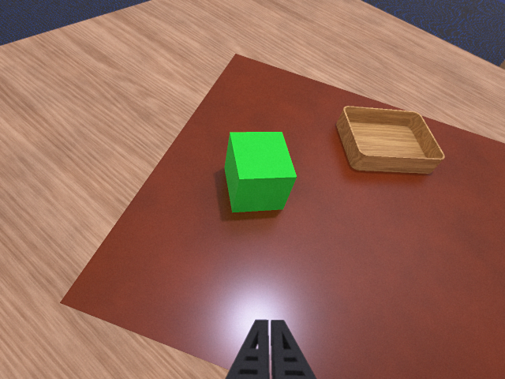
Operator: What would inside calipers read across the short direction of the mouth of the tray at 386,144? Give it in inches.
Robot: 3.2 in.
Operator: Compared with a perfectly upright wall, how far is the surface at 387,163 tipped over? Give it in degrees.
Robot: 0 deg.
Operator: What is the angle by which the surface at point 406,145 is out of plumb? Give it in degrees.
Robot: 90 deg.
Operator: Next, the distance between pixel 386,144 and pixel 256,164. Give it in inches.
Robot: 8.2 in.
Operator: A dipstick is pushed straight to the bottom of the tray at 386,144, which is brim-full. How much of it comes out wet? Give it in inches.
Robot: 0.9 in.
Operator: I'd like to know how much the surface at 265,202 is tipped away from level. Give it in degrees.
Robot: 90 deg.
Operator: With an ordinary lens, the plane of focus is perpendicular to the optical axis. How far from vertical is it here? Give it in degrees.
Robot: 51 deg.
